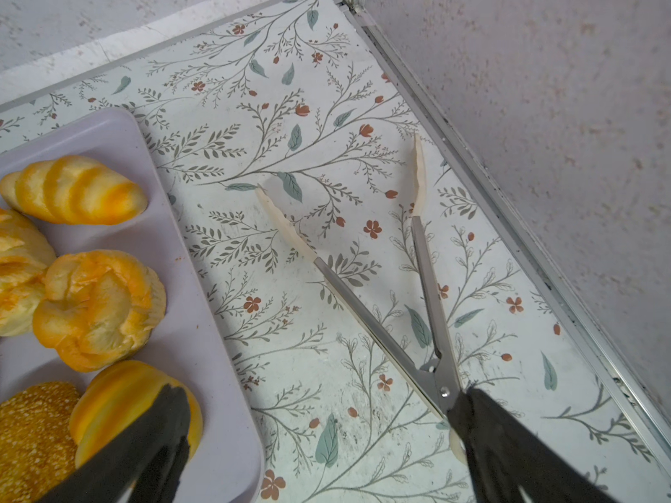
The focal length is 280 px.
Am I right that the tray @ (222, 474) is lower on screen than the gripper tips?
Yes.

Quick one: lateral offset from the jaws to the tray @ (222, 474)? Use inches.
Probably 3.0 inches left.

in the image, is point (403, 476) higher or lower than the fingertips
Point (403, 476) is lower in the image.

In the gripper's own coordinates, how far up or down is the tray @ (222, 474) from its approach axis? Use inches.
You'd move 5.9 inches down.

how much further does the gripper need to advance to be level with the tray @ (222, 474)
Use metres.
Roughly 0.054 metres.

